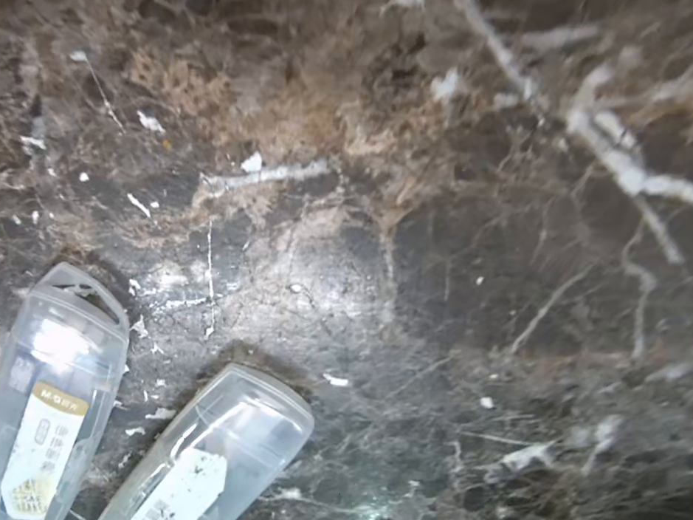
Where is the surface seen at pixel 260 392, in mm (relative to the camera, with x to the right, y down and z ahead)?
(-33, 46, 182)

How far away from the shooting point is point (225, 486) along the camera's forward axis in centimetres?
19.0

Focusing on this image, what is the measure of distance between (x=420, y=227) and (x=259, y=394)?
3.11 inches

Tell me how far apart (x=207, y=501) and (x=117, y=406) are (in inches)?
2.04

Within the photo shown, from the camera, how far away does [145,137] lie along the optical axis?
15.4 cm

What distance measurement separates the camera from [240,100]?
15.5cm

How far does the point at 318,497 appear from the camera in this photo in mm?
223

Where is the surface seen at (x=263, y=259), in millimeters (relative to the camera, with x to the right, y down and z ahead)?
(-30, 0, 177)

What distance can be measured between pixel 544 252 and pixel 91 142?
0.156 m

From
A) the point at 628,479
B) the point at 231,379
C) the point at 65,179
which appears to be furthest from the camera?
the point at 628,479

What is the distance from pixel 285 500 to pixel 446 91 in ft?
0.553

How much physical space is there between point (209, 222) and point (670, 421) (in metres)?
0.187

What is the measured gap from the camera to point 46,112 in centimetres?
14.5

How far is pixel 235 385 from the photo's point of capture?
18.0 cm

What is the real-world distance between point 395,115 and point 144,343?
0.391 ft

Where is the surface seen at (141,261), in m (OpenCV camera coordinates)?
(-0.075, 0.001, 0.170)

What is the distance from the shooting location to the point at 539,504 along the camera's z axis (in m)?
0.237

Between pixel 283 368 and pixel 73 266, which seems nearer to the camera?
pixel 73 266

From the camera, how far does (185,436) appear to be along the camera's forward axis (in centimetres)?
18.1

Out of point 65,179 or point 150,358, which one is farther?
point 150,358

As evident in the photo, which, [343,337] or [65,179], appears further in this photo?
[343,337]

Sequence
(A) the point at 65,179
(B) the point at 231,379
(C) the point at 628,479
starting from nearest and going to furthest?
(A) the point at 65,179, (B) the point at 231,379, (C) the point at 628,479

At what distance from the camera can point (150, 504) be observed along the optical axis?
189mm
